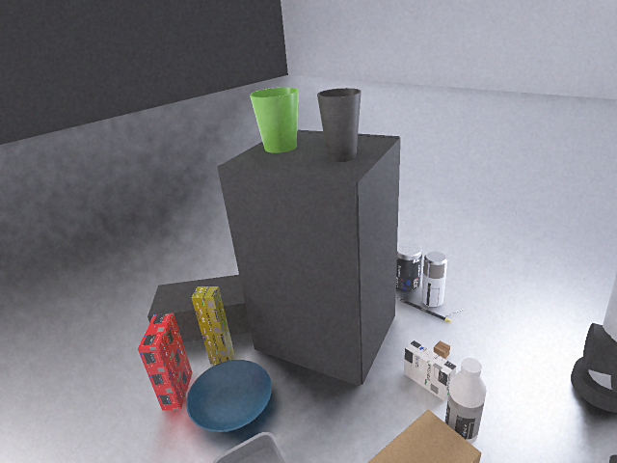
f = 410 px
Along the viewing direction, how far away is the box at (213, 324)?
About 837mm from the camera.

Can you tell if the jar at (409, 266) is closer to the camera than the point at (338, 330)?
nope

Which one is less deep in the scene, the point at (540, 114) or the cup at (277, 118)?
The nearer one is the cup at (277, 118).

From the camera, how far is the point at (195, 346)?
Maybe 950mm.

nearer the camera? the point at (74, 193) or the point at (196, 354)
The point at (196, 354), by the look of it.

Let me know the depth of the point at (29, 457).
Looks like 740mm.

